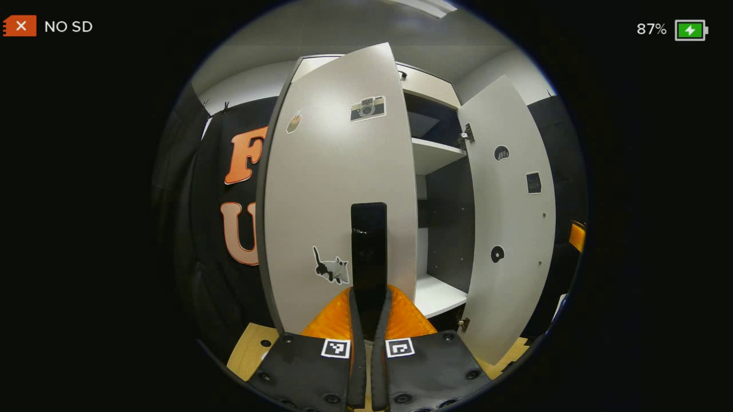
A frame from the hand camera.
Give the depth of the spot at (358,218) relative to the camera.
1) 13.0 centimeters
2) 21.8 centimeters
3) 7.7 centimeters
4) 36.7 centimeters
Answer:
1
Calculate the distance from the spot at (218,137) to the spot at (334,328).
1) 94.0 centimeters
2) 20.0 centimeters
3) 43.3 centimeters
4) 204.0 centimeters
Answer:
1
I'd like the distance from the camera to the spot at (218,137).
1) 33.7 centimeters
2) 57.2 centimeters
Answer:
2
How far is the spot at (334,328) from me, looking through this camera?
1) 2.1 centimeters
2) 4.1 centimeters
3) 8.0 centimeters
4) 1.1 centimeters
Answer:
3
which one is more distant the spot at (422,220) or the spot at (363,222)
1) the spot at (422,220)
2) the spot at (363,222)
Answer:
1
